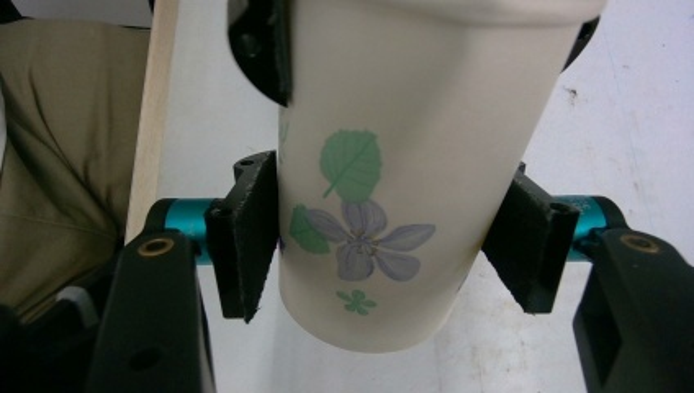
How much distance separates the camera from the cup at (393, 164)?
1: 1.8 cm
2: 3.5 cm
3: 6.7 cm
Answer: 3
How much distance separates the camera from pixel (611, 351)?
1: 6.4 cm
2: 2.8 cm
3: 4.2 cm
4: 9.8 cm
Answer: 1
How much distance separates the camera from pixel (506, 205)?
1: 8.7 cm
2: 26.2 cm
3: 15.1 cm
Answer: 1
How much distance separates the camera from pixel (257, 233)?
1: 8.2 cm
2: 28.8 cm
3: 15.4 cm
4: 54.0 cm
Answer: 1
How much distance separates the camera from pixel (236, 367)?
1: 16.4 cm
2: 30.2 cm
3: 55.7 cm
Answer: 1
How much distance separates the camera from pixel (586, 248)?
1: 7.3 cm
2: 4.5 cm
3: 18.8 cm
4: 11.7 cm
Answer: 1
